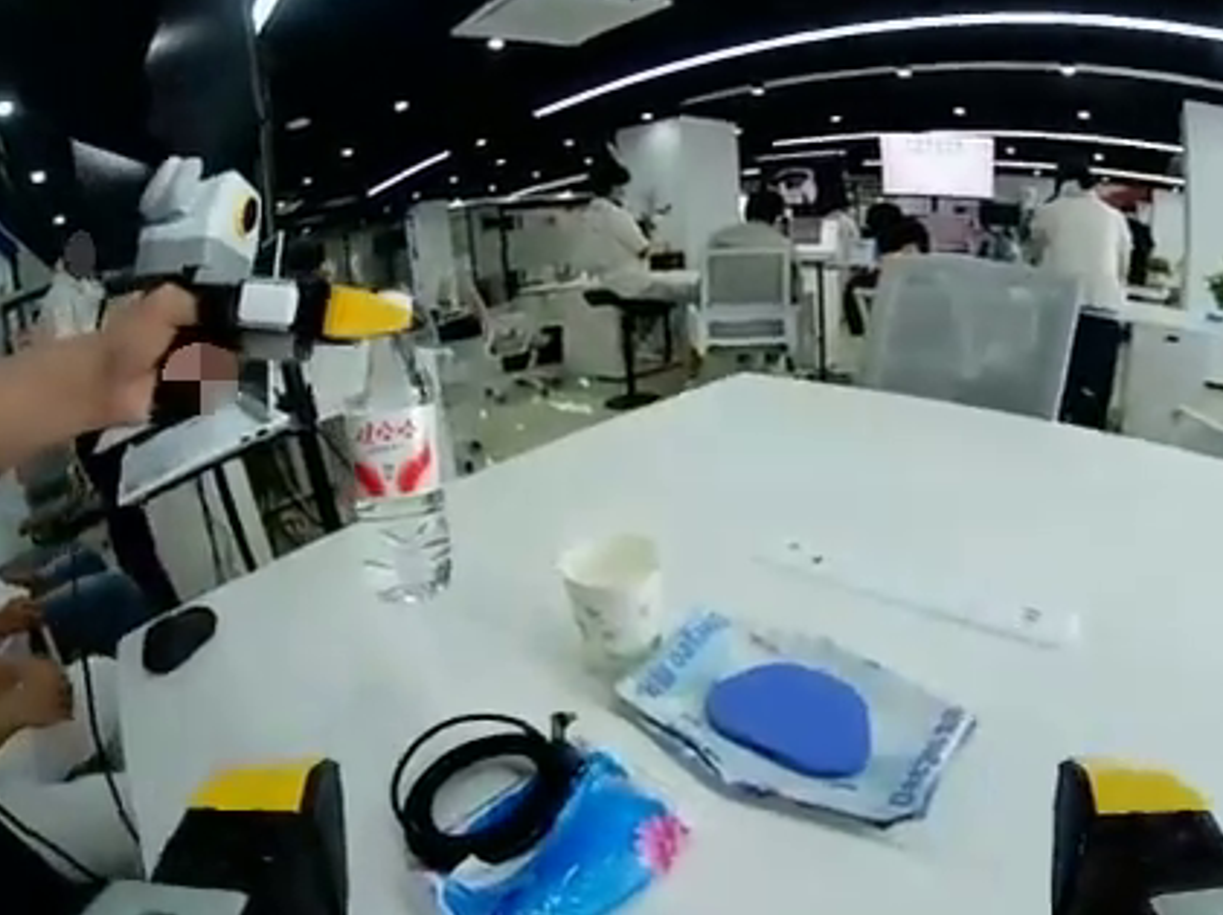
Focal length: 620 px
Q1. Would the robot find the white paper cup narrow enough for its fingers, which open to 0.1m?
A1. Yep.

Q2. The bottle: which way does the white paper cup have to move to get there, right or left?
A2. Left.

Q3. The bottle remains still. In the picture, must the white paper cup travel down or up to get to it?
A3. Up.

